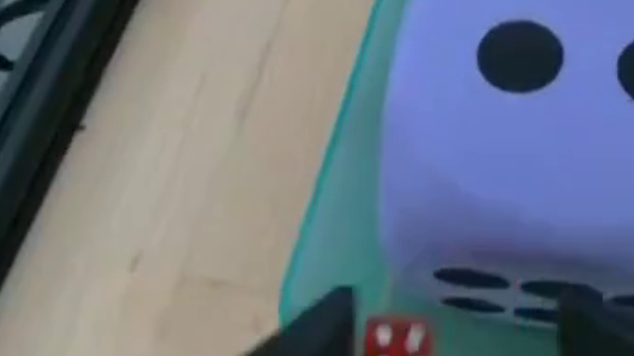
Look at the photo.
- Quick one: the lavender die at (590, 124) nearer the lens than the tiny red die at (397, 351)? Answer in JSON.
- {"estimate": true}
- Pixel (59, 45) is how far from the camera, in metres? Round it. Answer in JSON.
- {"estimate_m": 0.23}
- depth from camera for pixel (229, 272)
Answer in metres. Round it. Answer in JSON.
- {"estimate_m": 0.19}
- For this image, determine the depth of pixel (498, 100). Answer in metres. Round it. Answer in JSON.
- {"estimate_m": 0.10}
